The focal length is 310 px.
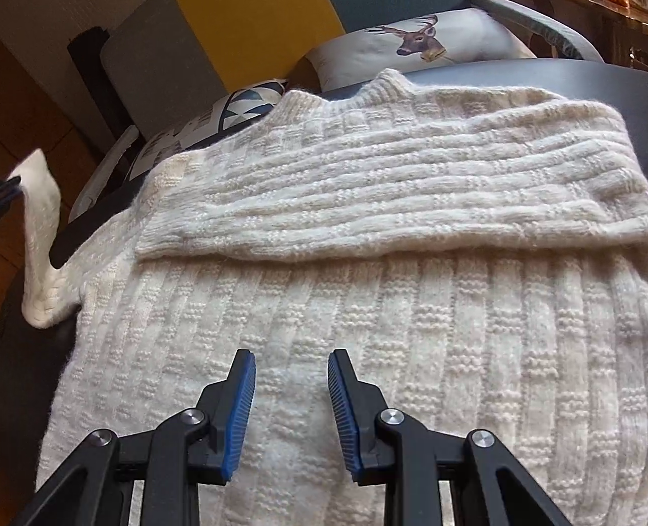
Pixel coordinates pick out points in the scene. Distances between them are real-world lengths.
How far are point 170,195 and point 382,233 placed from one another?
0.20 metres

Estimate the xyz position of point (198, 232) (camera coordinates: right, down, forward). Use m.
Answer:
(-0.086, -0.022, 0.201)

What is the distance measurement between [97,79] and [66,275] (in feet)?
3.15

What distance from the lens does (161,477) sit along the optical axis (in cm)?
4.7

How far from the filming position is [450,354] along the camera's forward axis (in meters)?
0.12

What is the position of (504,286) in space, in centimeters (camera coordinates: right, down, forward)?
(8.3, 1.0, 12.4)

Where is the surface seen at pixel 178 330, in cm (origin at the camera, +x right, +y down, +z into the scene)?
(-8.9, 4.2, 17.2)

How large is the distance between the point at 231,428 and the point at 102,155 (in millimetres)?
1702

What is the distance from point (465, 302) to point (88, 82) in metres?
1.33

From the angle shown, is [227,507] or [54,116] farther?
[54,116]

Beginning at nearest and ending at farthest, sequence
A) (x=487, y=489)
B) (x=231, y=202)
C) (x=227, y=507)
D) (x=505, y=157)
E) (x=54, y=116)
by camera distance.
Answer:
(x=487, y=489)
(x=227, y=507)
(x=505, y=157)
(x=231, y=202)
(x=54, y=116)

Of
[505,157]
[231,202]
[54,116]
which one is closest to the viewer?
[505,157]

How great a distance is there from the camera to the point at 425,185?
0.553ft

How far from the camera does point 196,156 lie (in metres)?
0.31

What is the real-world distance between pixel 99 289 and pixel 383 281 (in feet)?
0.81

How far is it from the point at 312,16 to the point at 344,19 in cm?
8.4

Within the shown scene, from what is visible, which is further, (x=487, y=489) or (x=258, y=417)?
(x=258, y=417)

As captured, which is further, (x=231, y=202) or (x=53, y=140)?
(x=53, y=140)

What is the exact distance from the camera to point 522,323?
0.11 metres

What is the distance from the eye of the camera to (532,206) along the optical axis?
131mm

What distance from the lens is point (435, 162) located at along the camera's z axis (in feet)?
0.58

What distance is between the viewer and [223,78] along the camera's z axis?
754 millimetres

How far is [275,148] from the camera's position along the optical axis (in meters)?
0.26
